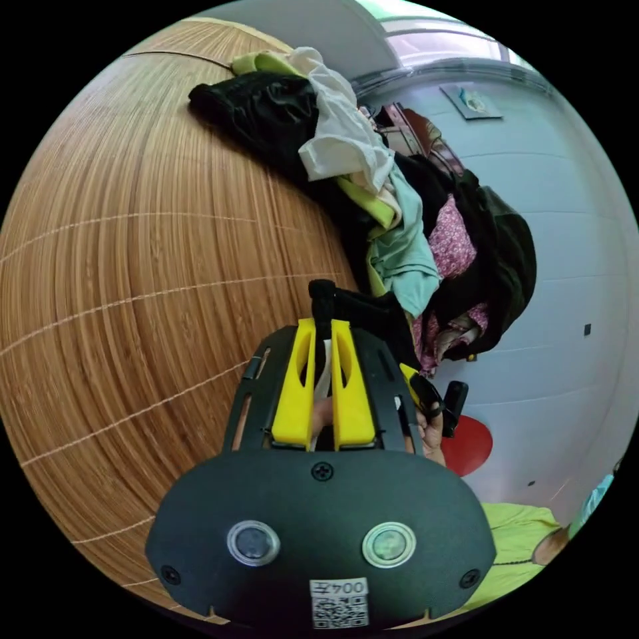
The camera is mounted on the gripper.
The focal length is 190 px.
### Depth of pixel x=248, y=456 from the viewer?
4.8 centimetres

